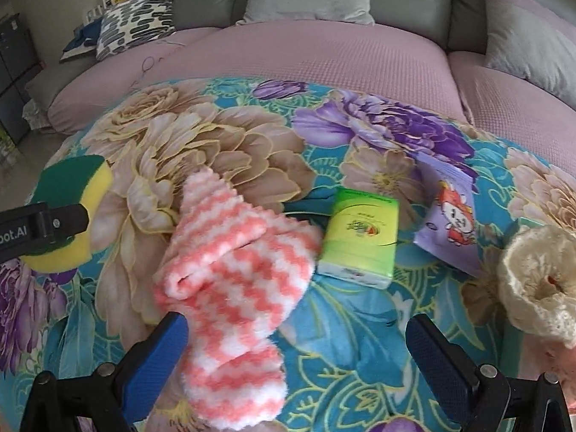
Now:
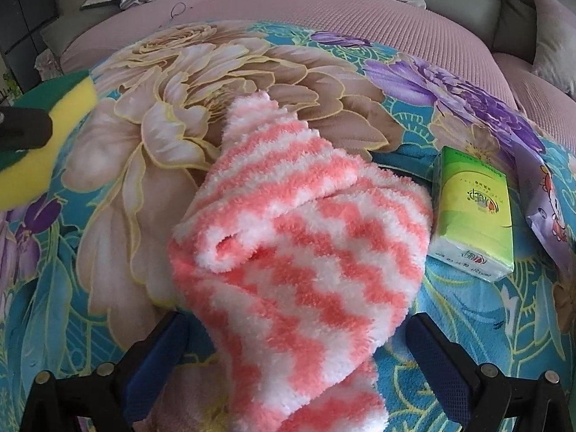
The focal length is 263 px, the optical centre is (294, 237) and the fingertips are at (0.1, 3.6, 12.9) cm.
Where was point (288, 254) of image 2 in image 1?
[217, 285]
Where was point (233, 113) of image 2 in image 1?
[186, 189]
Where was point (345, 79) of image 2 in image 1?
[274, 136]
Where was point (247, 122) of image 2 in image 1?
[195, 196]
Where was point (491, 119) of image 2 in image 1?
[410, 140]
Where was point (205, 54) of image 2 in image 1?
[168, 126]
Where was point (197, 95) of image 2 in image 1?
[164, 169]
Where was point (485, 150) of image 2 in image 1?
[395, 174]
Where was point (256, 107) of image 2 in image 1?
[202, 181]
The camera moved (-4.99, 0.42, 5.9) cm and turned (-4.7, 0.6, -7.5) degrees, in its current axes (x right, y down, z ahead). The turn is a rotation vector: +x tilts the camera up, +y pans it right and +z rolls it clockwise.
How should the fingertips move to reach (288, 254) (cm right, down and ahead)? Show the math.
In image 1: (217, 285)
Lens distortion: too large to triangulate
Depth ≈ 9.5 cm
Right of the camera = (x - centre x) * depth / focal length = (288 - 294) * 9.5 / 263 = -0.2 cm
Down from the camera = (y - centre y) * depth / focal length = (254 - 237) * 9.5 / 263 = 0.6 cm
Offset = (right, down, depth) - fingertips = (-0.2, 0.6, 9.5) - (0.1, 3.6, 12.9) = (-0.3, -3.0, -3.4) cm
If I closed now, would that point be between the fingertips? no
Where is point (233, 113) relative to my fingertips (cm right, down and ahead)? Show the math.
In image 1: (186, 189)
Lens distortion: too large to triangulate
Depth ≈ 14.2 cm
Right of the camera ≈ -3.7 cm
Down from the camera ≈ -7.4 cm
Offset = (right, down, depth) - fingertips = (-3.7, -7.4, 14.2) - (0.1, 3.6, 12.9) = (-3.8, -11.0, 1.3) cm
If I closed now, would that point be between the fingertips? no
